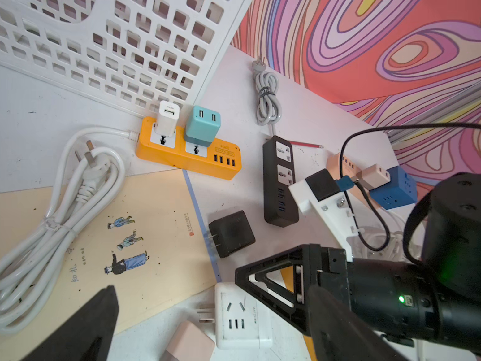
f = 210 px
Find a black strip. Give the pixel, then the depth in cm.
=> (x=279, y=180), 36.0 cm
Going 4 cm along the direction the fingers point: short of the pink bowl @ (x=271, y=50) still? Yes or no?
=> The camera can't see the pink bowl from here.
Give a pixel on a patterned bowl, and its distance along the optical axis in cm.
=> I don't see a patterned bowl.
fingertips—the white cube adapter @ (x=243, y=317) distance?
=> The fingertips are 15.8 cm from the white cube adapter @ (x=243, y=317).
